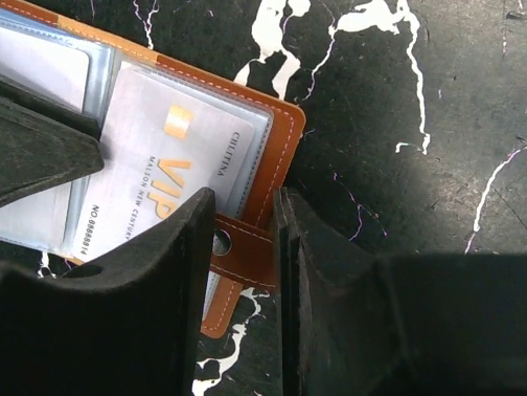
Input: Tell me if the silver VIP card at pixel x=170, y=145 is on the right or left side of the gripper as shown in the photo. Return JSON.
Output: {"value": "left"}
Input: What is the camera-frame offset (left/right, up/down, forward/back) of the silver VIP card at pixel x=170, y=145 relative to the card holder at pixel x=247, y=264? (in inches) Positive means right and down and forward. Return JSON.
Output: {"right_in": -1.1, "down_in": -1.8, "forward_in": -0.3}
